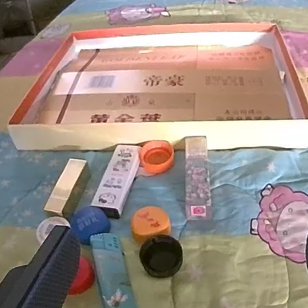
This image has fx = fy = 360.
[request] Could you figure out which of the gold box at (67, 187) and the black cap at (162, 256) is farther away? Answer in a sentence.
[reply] It would be the gold box.
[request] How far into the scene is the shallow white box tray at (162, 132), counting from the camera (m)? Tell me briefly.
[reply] 0.330 m from the camera.
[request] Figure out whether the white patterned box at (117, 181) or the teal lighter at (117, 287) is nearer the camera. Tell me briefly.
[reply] The teal lighter.
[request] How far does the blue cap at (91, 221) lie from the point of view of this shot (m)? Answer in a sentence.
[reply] I'd estimate 0.274 m.
